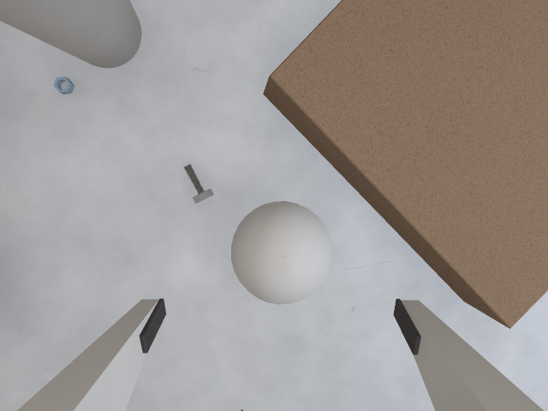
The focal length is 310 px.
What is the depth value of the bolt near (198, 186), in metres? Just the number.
0.221
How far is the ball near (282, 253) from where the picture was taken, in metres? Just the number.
0.175
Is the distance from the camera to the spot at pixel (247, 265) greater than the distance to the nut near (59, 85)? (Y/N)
N
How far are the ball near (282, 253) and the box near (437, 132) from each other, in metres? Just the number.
0.123
